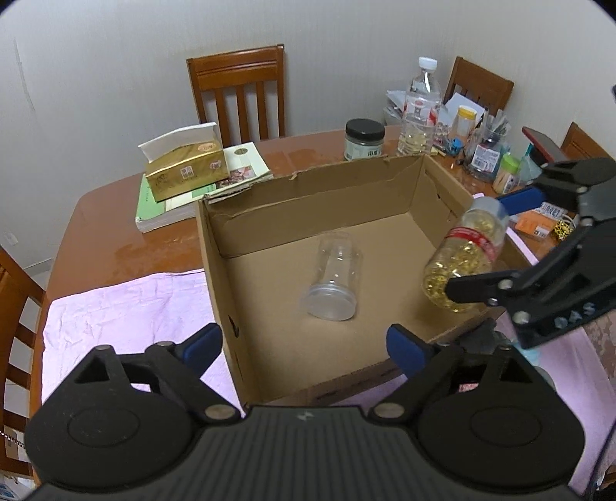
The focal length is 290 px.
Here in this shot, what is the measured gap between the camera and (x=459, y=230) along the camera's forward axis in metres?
0.179

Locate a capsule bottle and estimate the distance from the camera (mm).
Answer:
[466,258], 162 mm

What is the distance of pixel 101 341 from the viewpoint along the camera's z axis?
281 mm

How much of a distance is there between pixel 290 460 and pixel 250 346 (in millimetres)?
258

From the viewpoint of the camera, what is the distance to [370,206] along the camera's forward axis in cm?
38.4

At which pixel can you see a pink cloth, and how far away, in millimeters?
[127, 303], 318 millimeters

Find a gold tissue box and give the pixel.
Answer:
[185, 169]

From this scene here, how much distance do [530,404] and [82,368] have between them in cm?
12.8

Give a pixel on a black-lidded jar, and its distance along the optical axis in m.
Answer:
(364, 139), 0.454 m

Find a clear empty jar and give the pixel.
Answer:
(334, 284)

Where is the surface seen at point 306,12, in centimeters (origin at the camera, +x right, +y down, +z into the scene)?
(0.3, -98.4, 82.9)

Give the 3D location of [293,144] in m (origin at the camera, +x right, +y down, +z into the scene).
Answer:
(-0.024, -0.238, 0.566)

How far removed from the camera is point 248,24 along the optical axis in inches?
32.05

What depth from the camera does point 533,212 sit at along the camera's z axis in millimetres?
356

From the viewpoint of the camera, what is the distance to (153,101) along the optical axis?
93.1 cm

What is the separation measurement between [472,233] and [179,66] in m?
1.181

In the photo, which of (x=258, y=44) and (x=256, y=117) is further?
(x=256, y=117)

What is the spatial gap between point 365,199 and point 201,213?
0.212 meters

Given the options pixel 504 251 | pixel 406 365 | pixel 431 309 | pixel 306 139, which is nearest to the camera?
pixel 406 365

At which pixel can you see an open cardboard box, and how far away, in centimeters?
(326, 203), 35.5 centimeters

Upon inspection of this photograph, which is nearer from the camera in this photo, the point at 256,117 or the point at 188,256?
the point at 188,256

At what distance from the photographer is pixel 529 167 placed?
0.342 meters

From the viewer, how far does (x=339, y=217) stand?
379 millimetres
